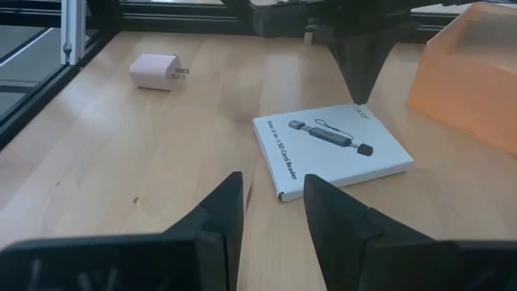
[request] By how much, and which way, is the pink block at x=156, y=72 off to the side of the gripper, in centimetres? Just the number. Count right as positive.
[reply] -12.1
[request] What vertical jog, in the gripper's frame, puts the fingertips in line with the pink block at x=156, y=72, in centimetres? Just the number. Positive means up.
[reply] 2.9
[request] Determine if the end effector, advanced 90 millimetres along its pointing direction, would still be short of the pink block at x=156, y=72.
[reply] Yes
